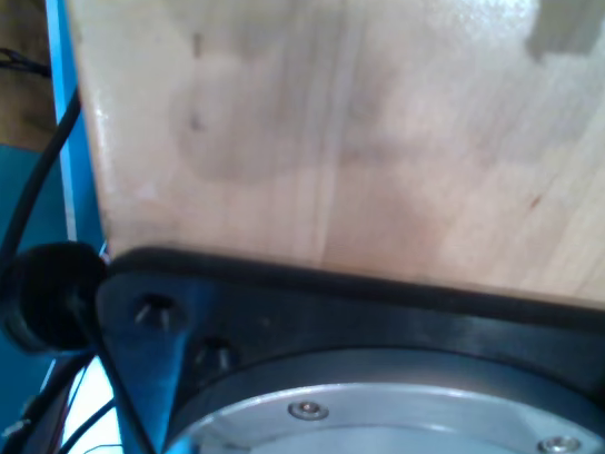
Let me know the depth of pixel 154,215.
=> approx. 130 mm
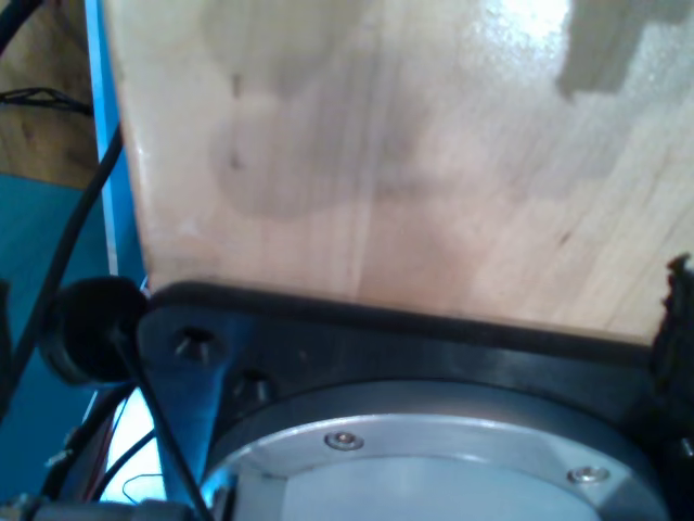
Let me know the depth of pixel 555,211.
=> approx. 115 mm
